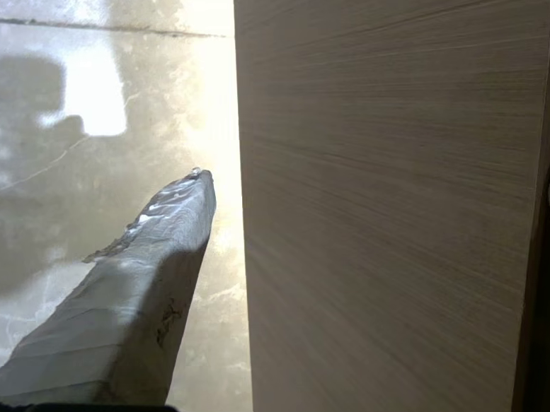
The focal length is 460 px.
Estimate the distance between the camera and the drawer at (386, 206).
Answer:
Looks like 172 millimeters.
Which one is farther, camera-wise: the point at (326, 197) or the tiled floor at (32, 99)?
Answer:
The tiled floor at (32, 99), by depth.
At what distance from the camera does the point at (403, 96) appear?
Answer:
154 millimeters or so.
